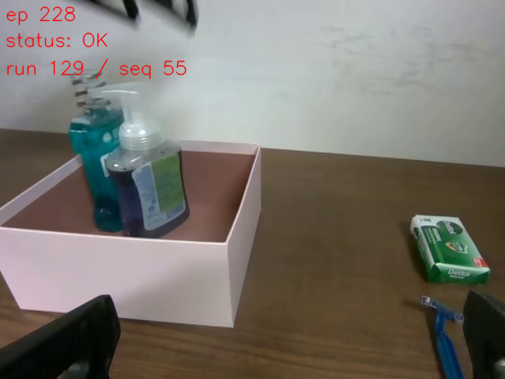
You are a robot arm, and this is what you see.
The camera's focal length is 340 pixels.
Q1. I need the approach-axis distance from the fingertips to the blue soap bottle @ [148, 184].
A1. 24.1 centimeters

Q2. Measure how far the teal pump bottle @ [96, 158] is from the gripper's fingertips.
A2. 32.5 centimeters

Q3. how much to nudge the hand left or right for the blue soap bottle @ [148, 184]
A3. Left: 13.6 centimeters

